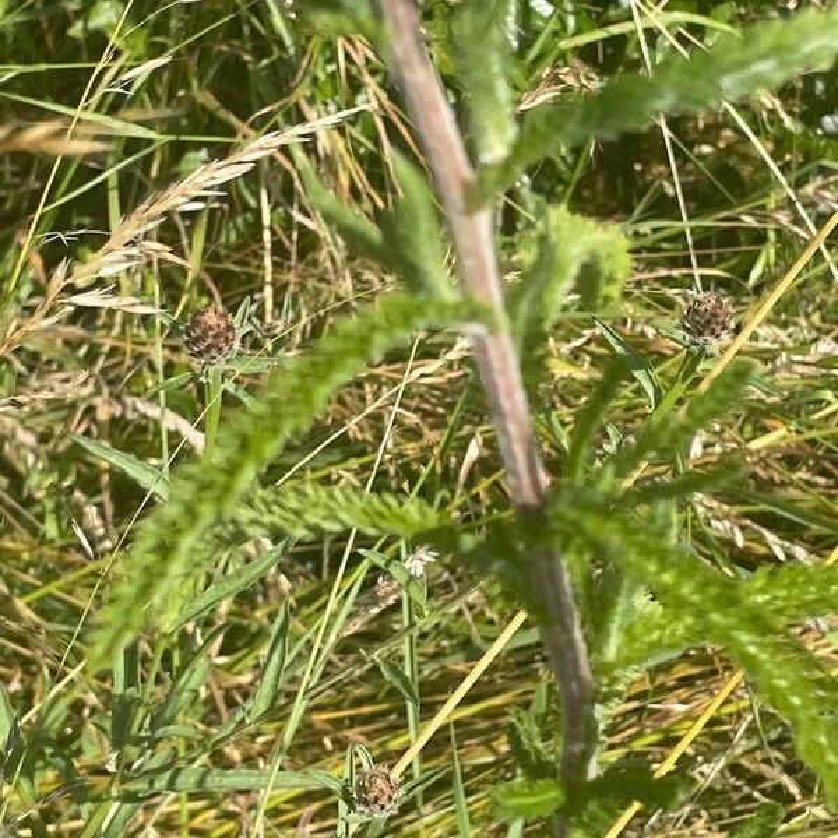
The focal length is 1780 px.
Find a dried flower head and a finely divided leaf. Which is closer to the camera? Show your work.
Dried flower head: at (210, 334), depth: about 44.2 cm
Finely divided leaf: at (253, 453), depth: about 26.9 cm
Compare the depths: 26.9 < 44.2
Answer: finely divided leaf
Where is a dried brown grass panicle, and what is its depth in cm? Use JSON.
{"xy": [187, 197], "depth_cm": 44.9}
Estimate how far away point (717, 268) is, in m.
0.606
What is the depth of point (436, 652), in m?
0.558
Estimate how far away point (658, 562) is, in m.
0.285
